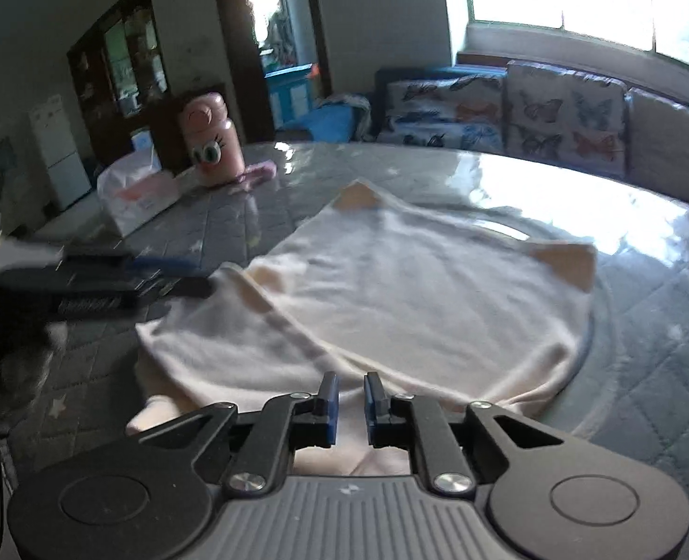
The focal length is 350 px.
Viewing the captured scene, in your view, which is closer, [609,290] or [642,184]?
[609,290]

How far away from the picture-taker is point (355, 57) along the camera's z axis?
183.3 cm

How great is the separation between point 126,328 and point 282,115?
132.15 inches

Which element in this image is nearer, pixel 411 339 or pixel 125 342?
pixel 411 339

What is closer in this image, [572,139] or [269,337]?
[269,337]

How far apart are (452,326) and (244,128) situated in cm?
282.1

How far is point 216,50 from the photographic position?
2187 millimetres

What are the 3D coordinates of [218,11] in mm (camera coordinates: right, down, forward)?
(-968, -2069, 1968)

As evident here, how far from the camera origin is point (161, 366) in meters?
0.216

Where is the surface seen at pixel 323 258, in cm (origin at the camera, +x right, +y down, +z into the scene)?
(-1.9, -2.1, 33.2)

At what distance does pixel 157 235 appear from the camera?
439mm

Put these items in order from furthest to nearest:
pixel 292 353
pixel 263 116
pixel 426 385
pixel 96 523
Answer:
pixel 263 116
pixel 292 353
pixel 426 385
pixel 96 523

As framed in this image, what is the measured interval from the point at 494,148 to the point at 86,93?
4775mm

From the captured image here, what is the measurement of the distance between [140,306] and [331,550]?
0.544 ft

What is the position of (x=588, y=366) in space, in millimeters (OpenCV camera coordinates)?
(169, 58, 194)

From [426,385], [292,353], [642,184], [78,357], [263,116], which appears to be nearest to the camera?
[426,385]

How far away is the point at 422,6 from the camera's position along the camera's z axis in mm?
1478

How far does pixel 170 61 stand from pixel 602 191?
10.879 ft

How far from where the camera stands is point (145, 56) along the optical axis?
8.604 feet

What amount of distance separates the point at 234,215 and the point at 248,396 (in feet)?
0.975

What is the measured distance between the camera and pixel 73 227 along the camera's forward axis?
8.838 feet

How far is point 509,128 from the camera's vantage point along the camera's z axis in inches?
56.69

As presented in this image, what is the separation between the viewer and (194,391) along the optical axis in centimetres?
19.7
